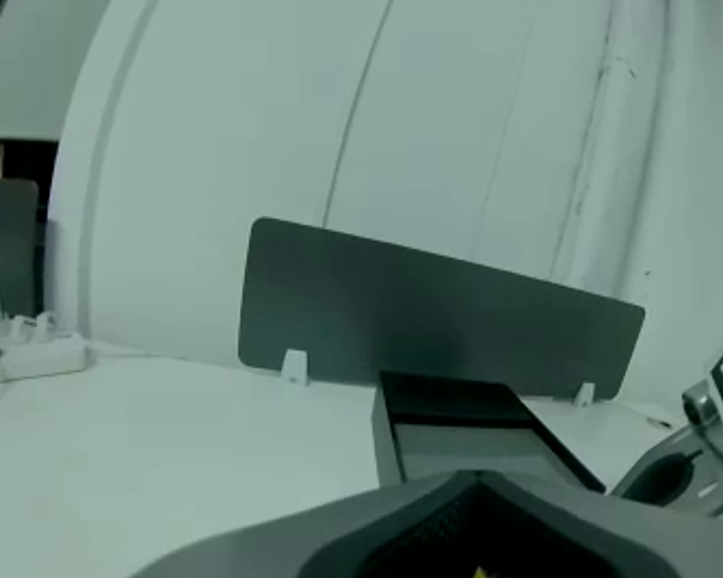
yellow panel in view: N
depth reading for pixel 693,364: 20.9 inches
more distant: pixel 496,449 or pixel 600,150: pixel 600,150
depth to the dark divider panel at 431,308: 21.2 inches
